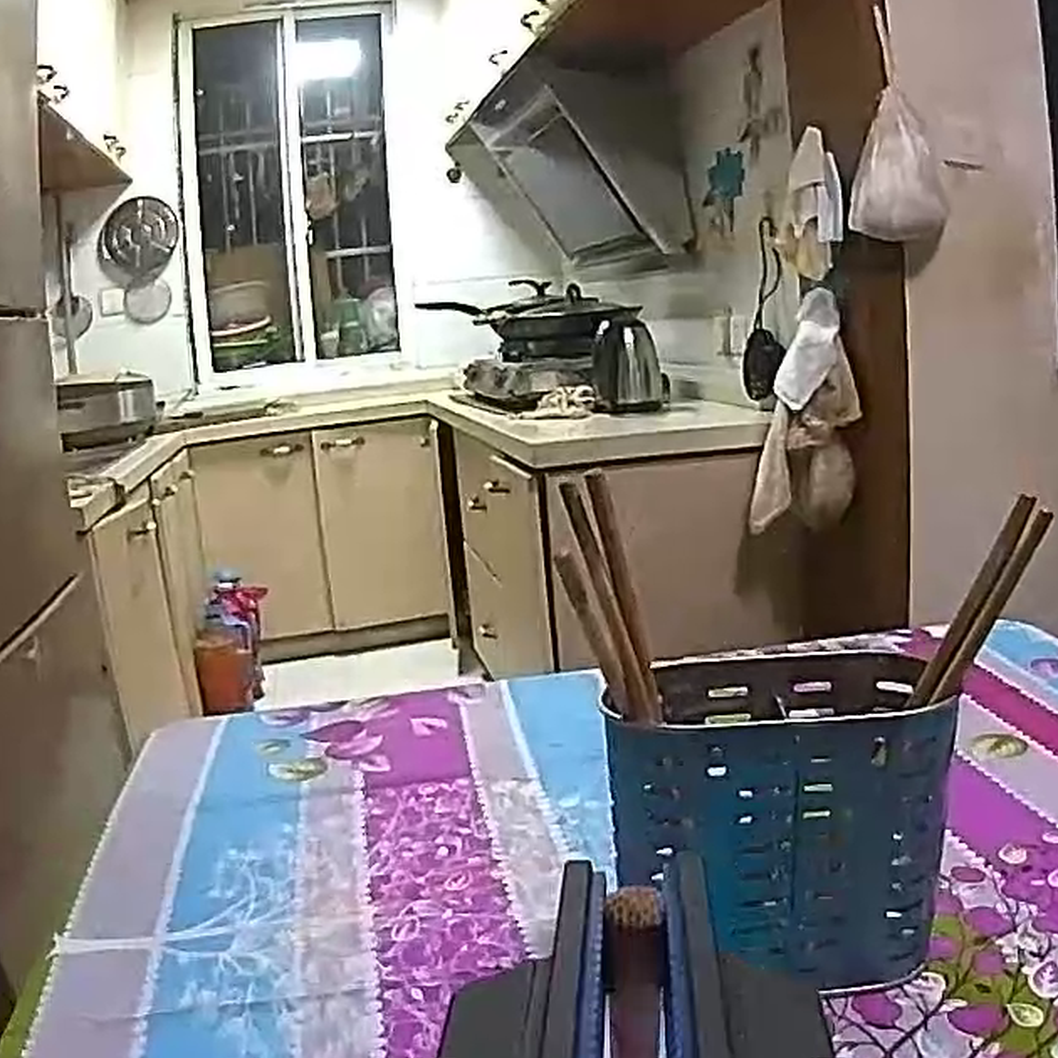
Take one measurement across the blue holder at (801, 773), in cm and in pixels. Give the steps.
Actual span ~ 14.3 cm
Edges: (613, 814), (944, 823)
Apparent span = sqrt((944 - 613)**2 + (823 - 814)**2) = 331 px
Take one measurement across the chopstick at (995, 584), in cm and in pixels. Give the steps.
Actual span ~ 9.4 cm
Edges: (932, 700), (1038, 506)
Apparent span = sqrt((1038 - 932)**2 + (700 - 506)**2) = 221 px
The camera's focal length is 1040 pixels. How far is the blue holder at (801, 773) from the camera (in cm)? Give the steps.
Depth = focal length * actual span / apparent span = 1040 * 14.3 / 331 = 44.9 cm
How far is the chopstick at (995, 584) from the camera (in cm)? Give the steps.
Depth = focal length * actual span / apparent span = 1040 * 9.4 / 221 = 44.2 cm
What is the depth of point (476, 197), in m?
3.441
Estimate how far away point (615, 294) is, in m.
2.970
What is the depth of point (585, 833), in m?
0.604
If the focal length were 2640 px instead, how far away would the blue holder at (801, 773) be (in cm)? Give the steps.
Depth = focal length * actual span / apparent span = 2640 * 14.3 / 331 = 114.1 cm
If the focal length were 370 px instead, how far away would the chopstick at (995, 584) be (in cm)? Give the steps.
Depth = focal length * actual span / apparent span = 370 * 9.4 / 221 = 15.7 cm
